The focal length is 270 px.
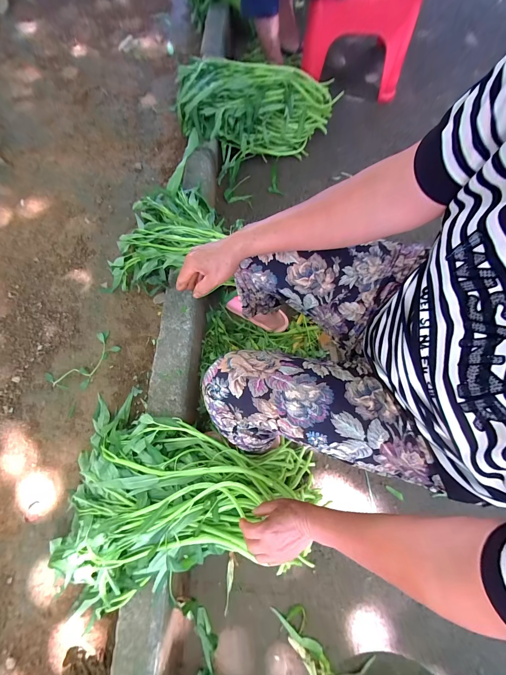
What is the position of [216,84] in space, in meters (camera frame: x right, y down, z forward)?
(-0.117, -0.804, 0.860)

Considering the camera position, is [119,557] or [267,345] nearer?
[119,557]

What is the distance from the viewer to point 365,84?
114.8 centimetres

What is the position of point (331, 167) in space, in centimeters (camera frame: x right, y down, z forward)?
(31.2, -68.0, 107.9)

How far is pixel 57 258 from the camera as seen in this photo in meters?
0.925

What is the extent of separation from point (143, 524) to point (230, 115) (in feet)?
3.796

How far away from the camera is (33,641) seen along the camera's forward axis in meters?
0.614

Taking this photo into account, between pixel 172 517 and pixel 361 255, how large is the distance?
55.7 centimetres

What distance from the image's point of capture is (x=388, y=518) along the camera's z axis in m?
0.336

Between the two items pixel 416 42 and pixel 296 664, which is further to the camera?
pixel 416 42

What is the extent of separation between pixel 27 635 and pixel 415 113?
205.6 cm

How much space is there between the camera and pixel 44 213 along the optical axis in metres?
0.973

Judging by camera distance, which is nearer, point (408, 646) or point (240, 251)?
point (240, 251)

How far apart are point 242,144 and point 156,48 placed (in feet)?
2.416

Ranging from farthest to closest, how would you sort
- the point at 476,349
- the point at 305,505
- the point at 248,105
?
the point at 248,105 > the point at 305,505 > the point at 476,349

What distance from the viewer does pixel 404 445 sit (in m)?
0.334

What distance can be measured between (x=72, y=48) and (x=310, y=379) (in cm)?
178.6

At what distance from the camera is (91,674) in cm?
59.0

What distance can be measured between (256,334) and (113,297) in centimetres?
48.2

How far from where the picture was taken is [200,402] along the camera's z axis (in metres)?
0.775

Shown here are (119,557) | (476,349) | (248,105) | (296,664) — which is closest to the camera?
(476,349)

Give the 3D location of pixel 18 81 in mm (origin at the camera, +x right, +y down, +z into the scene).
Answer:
(-1014, -1107, 1168)

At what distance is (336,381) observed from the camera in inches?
14.38
